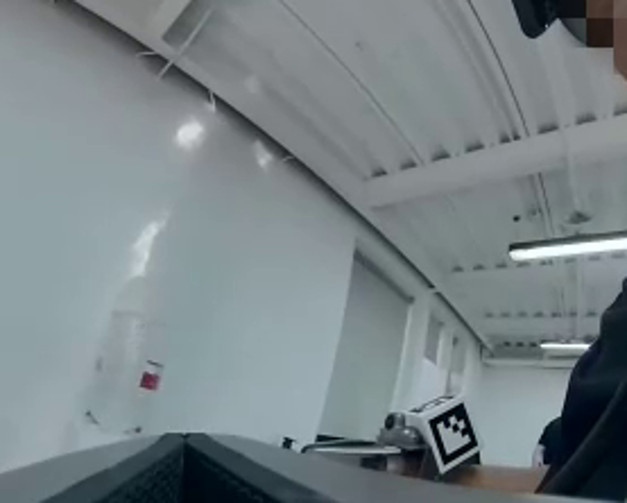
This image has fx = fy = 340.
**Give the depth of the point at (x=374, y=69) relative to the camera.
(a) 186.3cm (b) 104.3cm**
a

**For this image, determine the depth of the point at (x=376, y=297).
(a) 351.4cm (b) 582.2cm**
a

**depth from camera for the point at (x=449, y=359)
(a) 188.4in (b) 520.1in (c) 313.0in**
a

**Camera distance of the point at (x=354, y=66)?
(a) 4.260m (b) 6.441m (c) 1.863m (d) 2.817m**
c

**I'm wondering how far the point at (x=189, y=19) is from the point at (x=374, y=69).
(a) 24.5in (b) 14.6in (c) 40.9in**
c

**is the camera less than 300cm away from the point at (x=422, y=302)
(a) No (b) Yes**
a

